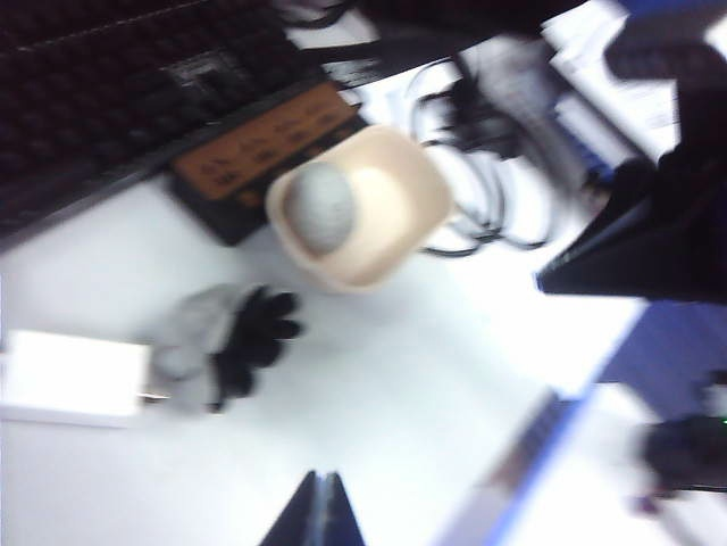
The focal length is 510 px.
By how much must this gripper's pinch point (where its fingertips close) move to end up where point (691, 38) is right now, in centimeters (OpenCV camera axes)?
(14.1, -13.6, 11.9)

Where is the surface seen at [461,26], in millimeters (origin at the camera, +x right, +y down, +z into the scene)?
(127, -355, 744)

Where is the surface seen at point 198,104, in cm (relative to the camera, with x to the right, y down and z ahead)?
(-13.9, -13.5, 41.2)

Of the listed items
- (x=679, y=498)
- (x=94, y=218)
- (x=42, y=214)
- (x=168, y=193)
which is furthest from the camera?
(x=679, y=498)

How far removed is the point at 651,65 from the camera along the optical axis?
0.24m

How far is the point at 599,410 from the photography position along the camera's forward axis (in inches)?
20.57

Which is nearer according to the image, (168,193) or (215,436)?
(215,436)

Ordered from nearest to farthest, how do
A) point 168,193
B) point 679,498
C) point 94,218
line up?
1. point 94,218
2. point 168,193
3. point 679,498

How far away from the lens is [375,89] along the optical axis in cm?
60.3

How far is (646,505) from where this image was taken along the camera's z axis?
1.606 feet

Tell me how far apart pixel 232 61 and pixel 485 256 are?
314 mm

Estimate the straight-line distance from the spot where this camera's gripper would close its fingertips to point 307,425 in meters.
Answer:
0.28

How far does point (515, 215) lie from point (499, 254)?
7.3 cm

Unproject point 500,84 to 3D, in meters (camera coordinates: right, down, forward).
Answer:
(0.181, -0.269, 0.736)

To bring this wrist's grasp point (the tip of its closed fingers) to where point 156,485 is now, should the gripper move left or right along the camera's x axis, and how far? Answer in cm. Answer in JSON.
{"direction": "left", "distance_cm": 11.9}

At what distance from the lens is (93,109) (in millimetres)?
359

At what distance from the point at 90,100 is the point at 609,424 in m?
0.54

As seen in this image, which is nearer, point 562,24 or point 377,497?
point 377,497

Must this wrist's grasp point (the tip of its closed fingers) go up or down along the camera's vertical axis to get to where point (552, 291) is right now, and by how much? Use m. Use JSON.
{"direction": "up", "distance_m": 0.030}

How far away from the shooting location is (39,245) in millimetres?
338

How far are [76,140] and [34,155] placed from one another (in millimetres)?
28

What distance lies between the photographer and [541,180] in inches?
27.07

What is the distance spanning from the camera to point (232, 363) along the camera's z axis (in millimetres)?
310

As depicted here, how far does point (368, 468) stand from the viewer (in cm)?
37.5

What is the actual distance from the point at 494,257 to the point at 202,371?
0.35 m

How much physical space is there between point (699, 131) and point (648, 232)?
54mm

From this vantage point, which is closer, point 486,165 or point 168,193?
point 168,193
